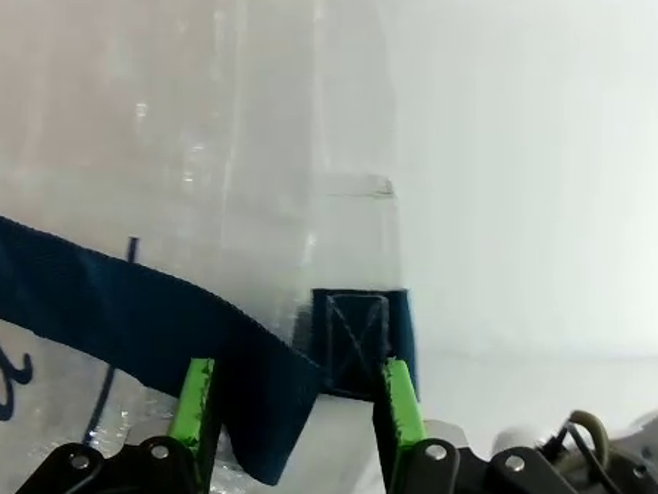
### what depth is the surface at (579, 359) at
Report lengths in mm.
The camera is 996 millimeters from the surface at (579, 359).

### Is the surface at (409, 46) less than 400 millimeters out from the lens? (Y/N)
N

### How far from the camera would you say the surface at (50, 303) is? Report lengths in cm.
It's about 17.3 centimeters away.

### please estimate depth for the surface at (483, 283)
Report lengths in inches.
40.0 inches or so.

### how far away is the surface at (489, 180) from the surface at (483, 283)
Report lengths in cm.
It comes to 20.2 centimeters.

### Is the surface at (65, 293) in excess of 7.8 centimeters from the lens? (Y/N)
Y

